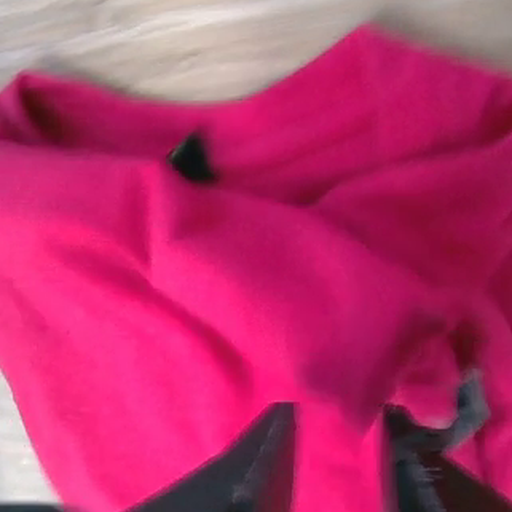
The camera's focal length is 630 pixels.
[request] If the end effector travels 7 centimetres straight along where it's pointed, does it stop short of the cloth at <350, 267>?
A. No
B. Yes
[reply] A
